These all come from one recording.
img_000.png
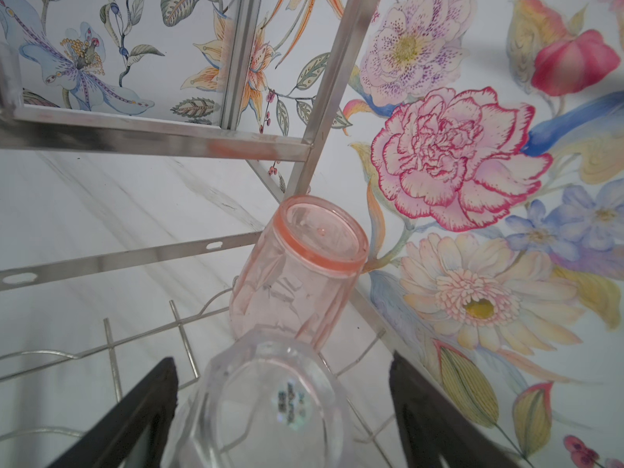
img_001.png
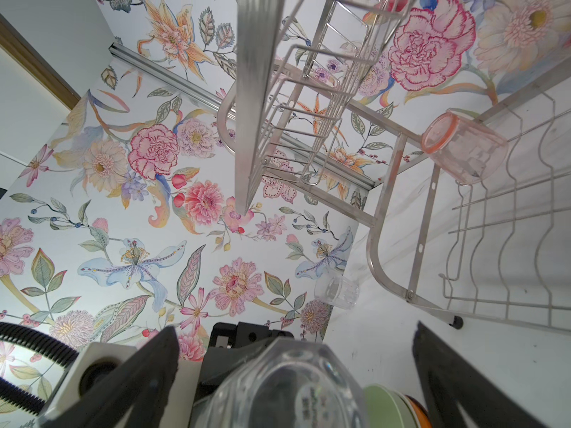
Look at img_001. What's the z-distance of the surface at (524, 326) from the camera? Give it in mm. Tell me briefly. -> 251 mm or so.
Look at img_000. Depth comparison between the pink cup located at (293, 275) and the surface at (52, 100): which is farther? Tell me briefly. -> The surface at (52, 100).
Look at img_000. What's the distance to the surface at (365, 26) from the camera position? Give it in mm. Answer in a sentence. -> I'd say 148 mm.
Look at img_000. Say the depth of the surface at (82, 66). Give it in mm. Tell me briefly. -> 393 mm from the camera.
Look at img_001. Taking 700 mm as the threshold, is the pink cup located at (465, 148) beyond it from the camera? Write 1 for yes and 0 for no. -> 0
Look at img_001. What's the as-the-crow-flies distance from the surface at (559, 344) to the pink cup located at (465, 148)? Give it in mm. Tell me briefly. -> 207 mm
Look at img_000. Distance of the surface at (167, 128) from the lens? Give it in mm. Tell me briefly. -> Somewhere near 117 mm.
